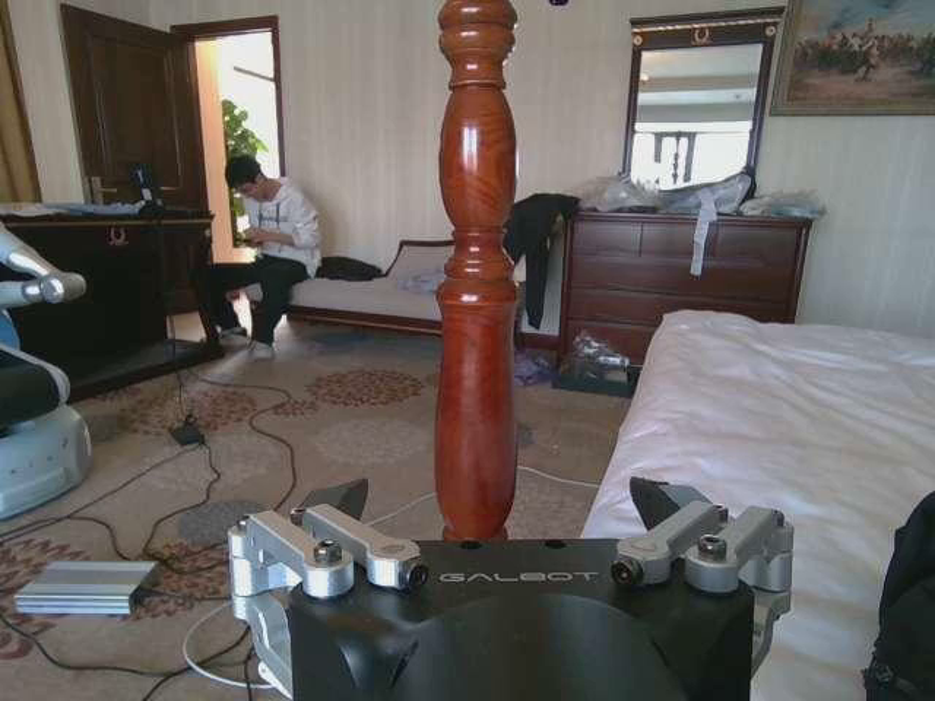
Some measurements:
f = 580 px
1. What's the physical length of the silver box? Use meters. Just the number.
0.25
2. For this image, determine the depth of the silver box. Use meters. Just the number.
1.31
